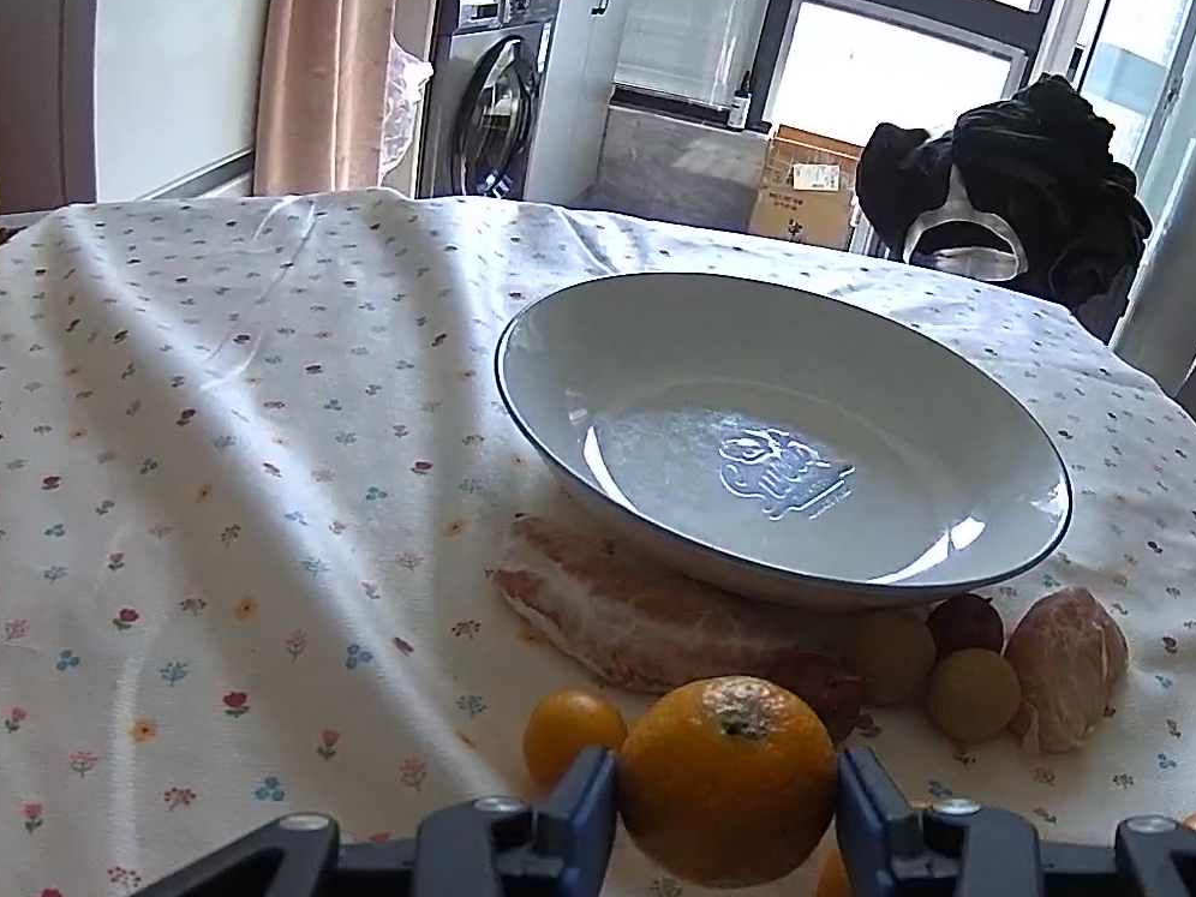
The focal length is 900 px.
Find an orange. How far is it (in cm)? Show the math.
Position in the image: (730, 764)
Opposite edges: (727, 677), (727, 886)
Apparent span = 886 - 677 = 209 px
Real span ≈ 3.3 cm
Depth = focal length × real span / apparent span = 900 × 3.3 / 209 = 14.2 cm
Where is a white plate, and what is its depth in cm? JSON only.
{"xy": [790, 444], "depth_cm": 34.4}
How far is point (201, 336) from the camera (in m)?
0.325
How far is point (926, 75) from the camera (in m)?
2.546
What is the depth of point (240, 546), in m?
0.230
